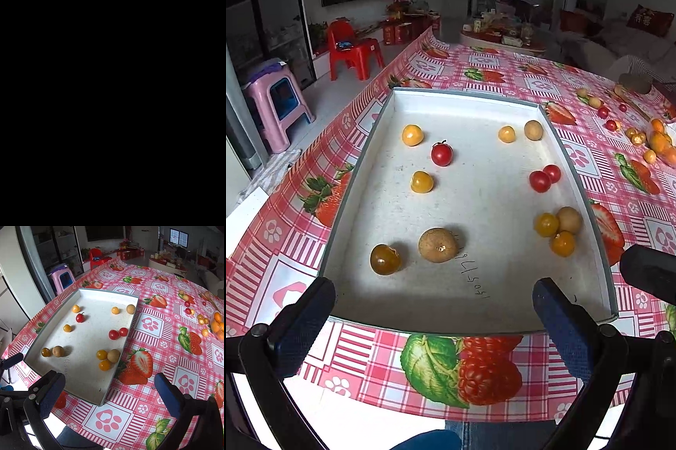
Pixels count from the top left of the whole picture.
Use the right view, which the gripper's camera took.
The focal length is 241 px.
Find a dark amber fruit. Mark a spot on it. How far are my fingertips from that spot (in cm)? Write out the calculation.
Where the fingertips would meet: at (433, 272), depth ≈ 13.1 cm
Dark amber fruit: at (385, 259), depth ≈ 16.2 cm
Forward = object depth − fingertip depth = 16.2 − 13.1 = 3.1 cm
Right of the fingertips ≈ -3.3 cm
Down from the fingertips ≈ -0.1 cm
Straight-line distance = √(forward² + right² + down²) = √(3.1² + (-3.3)² + (-0.1)²) = 4.5 cm
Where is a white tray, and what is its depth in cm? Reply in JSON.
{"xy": [470, 317], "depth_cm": 15.6}
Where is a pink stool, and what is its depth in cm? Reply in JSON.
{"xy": [279, 103], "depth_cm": 110.6}
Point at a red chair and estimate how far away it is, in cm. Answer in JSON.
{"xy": [354, 50], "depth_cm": 154.7}
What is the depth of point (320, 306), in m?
0.09
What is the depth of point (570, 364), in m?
0.07
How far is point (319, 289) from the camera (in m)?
0.09
